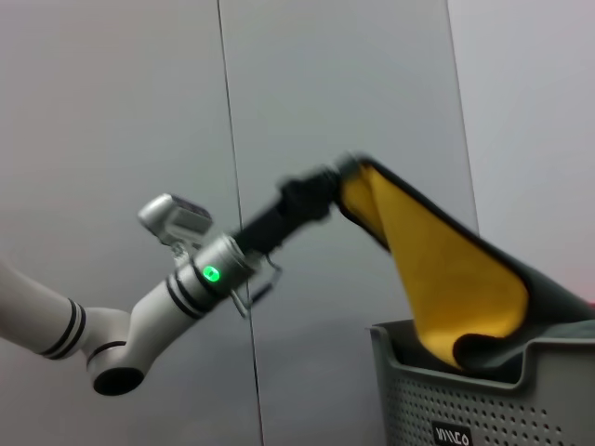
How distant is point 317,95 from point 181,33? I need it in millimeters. 213 mm
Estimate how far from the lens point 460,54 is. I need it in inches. 36.4 in
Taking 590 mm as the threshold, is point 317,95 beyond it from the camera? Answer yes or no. Yes
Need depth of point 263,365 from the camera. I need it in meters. 0.798 m
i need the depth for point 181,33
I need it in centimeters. 79.9 cm
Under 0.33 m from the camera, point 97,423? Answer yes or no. No
